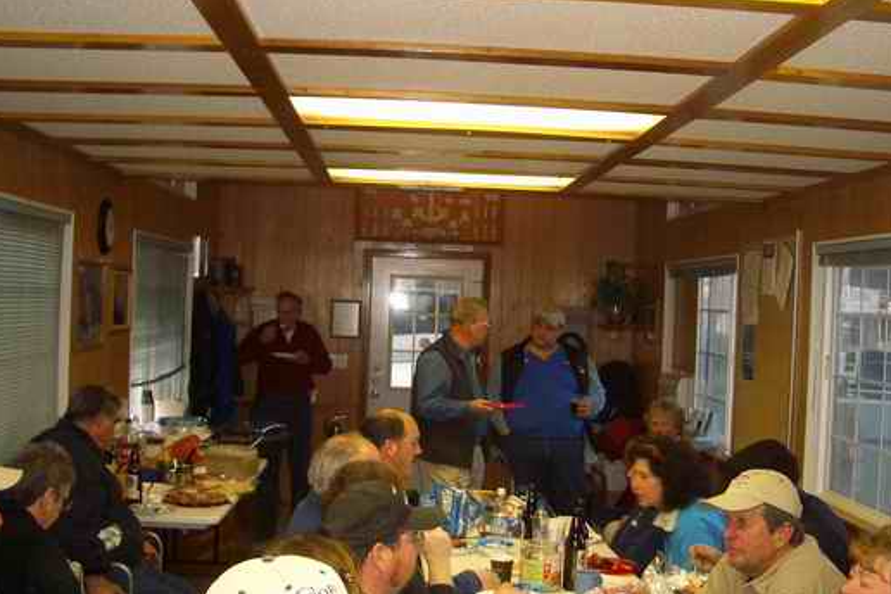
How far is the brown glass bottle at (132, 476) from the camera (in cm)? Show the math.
Endpoints: (132, 443), (133, 502)
Physical size ≈ 25.0 cm
Size in pixels = √((133 - 132)² + (502 - 443)²) = 59 px
Focal length ≈ 1120 px
Distance = focal length · physical size / size in pixels = 1120 · 25.0 / 59 = 474.6 cm
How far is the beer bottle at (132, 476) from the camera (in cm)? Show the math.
Endpoints: (132, 442), (134, 503)
Physical size ≈ 25.5 cm
Size in pixels = √((134 - 132)² + (503 - 442)²) = 61 px
Distance = focal length · physical size / size in pixels = 1120 · 25.5 / 61 = 468.2 cm
